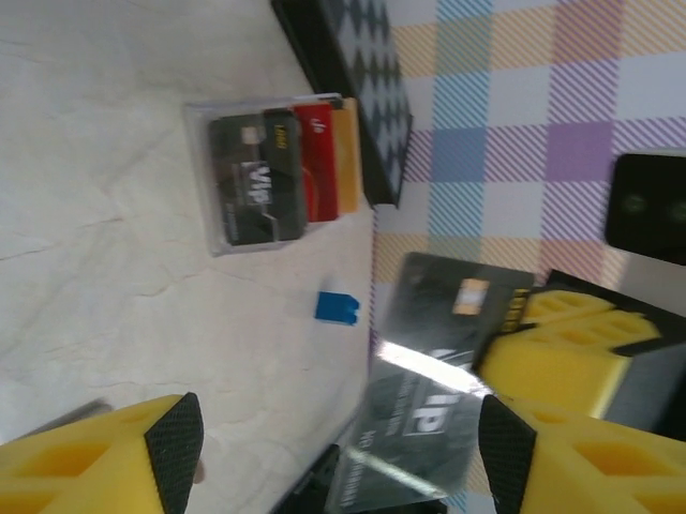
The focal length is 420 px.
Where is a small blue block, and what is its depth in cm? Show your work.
Position in the image: (337, 307)
Edges: (317, 304), (357, 311)
Size in the image = sqrt((357 - 317)^2 + (311 - 304)^2) = 41 px
True size ≈ 4.7 cm
Distance from the camera = focal length * true size / size in the image = 420 * 4.7 / 41 = 48.1 cm
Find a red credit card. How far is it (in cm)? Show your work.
Position in the image: (313, 115)
Edges: (311, 104), (327, 219)
Size in the image = sqrt((327 - 311)^2 + (219 - 104)^2) = 116 px
True size ≈ 8.9 cm
Distance from the camera = focal length * true size / size in the image = 420 * 8.9 / 116 = 32.2 cm
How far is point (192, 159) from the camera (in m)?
0.280
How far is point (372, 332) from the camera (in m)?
0.752
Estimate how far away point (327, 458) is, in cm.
52.0
